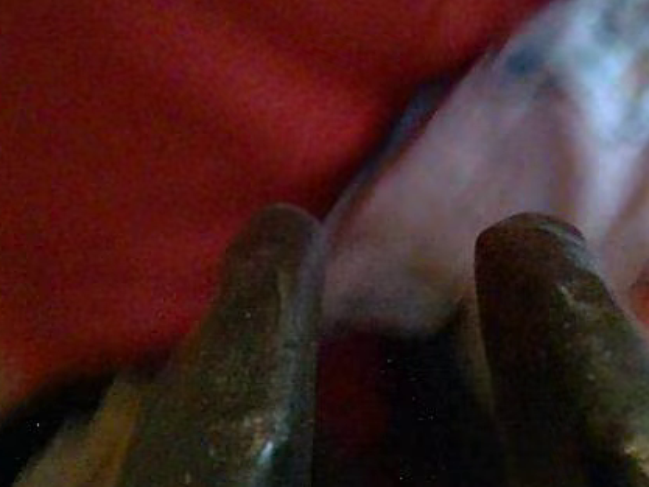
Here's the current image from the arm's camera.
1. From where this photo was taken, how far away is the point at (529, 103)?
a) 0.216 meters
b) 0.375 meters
b)
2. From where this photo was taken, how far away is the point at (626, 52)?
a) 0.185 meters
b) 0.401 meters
b)
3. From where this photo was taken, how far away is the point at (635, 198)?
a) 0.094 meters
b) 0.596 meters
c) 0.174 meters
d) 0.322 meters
d)
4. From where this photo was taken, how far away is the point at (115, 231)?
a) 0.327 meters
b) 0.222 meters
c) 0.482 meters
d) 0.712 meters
a)
